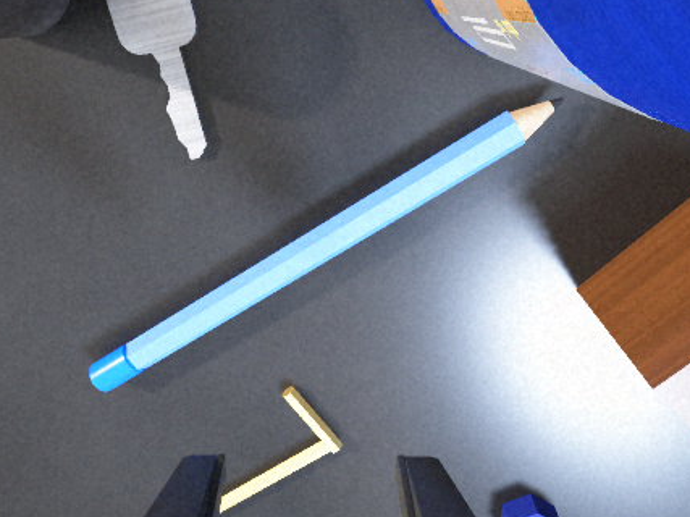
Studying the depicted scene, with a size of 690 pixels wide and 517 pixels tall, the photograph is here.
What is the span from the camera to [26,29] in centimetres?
13.5

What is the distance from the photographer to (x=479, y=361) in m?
0.178

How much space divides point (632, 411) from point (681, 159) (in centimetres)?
7.5

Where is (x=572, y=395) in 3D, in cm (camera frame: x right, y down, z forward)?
(6.6, 4.0, 18.2)

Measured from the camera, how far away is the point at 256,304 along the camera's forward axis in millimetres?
172

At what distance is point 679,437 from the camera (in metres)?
0.186

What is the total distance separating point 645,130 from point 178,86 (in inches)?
4.46

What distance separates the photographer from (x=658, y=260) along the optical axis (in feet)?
0.496

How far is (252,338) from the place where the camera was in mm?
176

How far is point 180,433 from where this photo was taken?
0.190 m

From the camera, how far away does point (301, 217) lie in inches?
6.39

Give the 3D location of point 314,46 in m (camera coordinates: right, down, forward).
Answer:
(-0.007, -0.050, 0.146)
